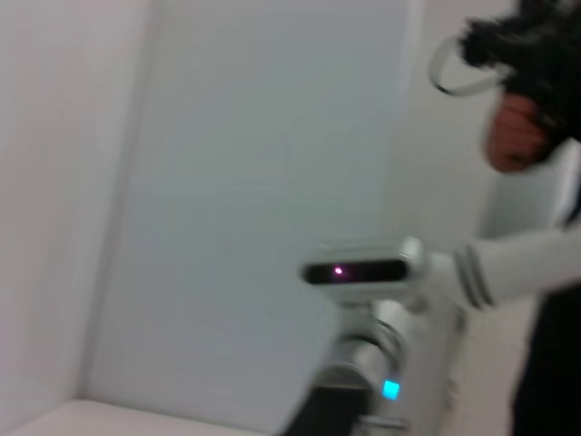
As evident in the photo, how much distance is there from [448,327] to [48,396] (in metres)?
1.316

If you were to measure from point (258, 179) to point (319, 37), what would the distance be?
0.719ft

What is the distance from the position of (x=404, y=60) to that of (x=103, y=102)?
429 mm

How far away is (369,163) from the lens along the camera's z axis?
775 millimetres

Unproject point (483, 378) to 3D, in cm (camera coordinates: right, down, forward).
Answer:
(61.1, 48.5, 171.5)

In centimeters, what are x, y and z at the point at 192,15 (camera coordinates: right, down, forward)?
(-13.5, -29.8, 81.1)

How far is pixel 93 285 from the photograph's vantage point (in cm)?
80.6

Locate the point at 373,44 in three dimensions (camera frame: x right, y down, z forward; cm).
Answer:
(12.5, -24.9, 78.4)

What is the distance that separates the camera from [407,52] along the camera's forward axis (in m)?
0.819

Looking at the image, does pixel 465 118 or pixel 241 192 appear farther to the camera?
pixel 465 118

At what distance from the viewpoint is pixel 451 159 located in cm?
173.3

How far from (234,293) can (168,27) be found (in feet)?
1.310

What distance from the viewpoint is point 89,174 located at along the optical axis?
76.7 centimetres

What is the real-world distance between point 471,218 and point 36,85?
139.1 cm

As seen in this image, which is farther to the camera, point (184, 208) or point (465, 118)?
point (465, 118)

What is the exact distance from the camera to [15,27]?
0.566 meters

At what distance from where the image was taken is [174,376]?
78.3 centimetres

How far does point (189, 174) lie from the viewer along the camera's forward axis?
79.6 cm

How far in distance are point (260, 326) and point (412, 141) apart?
44.27 inches

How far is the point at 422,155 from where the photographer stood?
5.681 ft
